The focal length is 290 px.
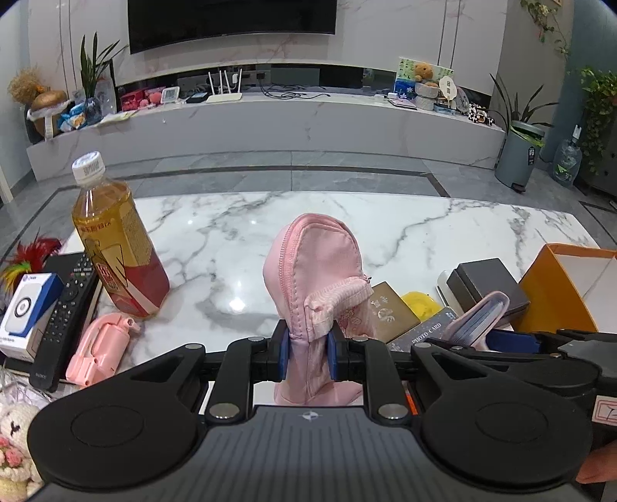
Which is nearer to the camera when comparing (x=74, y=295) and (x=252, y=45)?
(x=74, y=295)

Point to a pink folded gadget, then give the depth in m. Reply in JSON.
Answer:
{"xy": [100, 347], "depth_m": 0.225}

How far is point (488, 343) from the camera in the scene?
189 mm

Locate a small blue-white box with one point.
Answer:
(27, 316)

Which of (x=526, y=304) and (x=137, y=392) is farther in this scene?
(x=526, y=304)

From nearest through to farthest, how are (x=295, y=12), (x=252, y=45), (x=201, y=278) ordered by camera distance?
1. (x=201, y=278)
2. (x=295, y=12)
3. (x=252, y=45)

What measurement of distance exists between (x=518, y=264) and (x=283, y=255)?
1.445ft

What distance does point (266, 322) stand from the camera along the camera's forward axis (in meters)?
0.304

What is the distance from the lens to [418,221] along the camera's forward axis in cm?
45.3

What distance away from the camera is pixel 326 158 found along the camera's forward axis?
1545mm

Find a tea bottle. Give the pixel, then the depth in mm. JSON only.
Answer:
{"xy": [112, 239], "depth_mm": 219}

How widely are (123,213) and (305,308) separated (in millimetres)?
198

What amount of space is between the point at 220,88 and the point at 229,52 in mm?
238

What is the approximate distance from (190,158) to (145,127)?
1.183 ft

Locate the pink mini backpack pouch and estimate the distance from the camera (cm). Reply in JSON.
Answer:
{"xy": [316, 267], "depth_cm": 15.7}

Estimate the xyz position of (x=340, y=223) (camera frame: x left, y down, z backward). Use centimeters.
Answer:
(-1.9, -2.2, -17.3)

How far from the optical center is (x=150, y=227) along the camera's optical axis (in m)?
0.413

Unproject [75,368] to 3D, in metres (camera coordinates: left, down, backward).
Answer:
(0.222, 0.103, -0.191)

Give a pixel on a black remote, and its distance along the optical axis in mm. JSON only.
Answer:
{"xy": [67, 312], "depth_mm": 250}

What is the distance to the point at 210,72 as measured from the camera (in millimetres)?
1404

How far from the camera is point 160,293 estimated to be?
0.986 feet

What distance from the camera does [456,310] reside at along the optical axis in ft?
0.972
